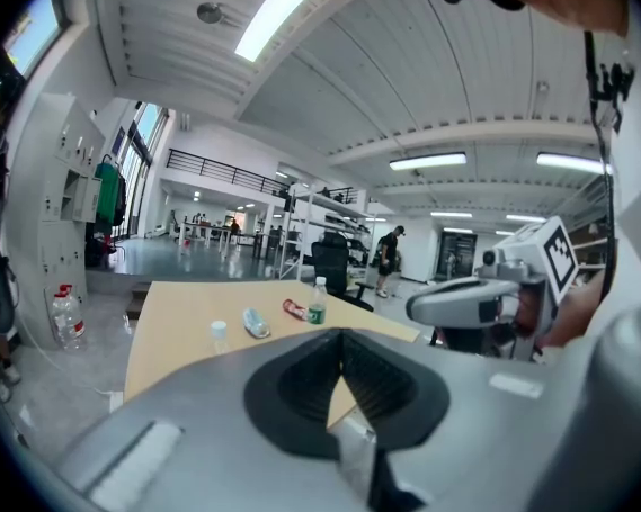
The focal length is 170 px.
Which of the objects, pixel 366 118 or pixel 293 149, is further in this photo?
pixel 293 149

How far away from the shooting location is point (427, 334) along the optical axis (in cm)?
204.9

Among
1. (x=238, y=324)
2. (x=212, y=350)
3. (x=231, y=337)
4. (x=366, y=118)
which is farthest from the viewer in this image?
(x=366, y=118)

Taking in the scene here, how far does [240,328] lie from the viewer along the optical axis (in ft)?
1.908

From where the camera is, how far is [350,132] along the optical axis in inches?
87.03

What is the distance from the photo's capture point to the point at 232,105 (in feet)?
5.812

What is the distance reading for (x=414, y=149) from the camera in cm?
217.8

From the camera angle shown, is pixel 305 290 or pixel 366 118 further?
pixel 366 118

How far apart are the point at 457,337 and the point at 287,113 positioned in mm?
2867

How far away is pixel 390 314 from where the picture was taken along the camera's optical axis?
2749 millimetres

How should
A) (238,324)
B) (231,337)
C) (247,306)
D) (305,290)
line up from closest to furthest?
(231,337) → (238,324) → (247,306) → (305,290)

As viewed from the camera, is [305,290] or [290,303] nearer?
[290,303]

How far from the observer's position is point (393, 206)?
502.4 cm

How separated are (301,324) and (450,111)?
8.340ft

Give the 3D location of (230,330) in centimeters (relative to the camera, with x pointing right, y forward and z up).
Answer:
(-32.5, 55.2, -26.7)

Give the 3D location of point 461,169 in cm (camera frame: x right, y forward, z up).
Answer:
(258.4, 228.8, 160.1)

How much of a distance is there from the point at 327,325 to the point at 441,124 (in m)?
2.587

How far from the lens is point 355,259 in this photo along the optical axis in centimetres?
382.0

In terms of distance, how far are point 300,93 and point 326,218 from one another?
6.824 ft

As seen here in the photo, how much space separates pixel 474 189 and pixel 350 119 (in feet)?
9.486

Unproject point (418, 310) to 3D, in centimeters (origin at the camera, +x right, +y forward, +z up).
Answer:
(8.9, 13.7, -5.1)

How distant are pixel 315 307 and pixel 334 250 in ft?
4.123

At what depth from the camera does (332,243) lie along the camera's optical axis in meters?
1.805
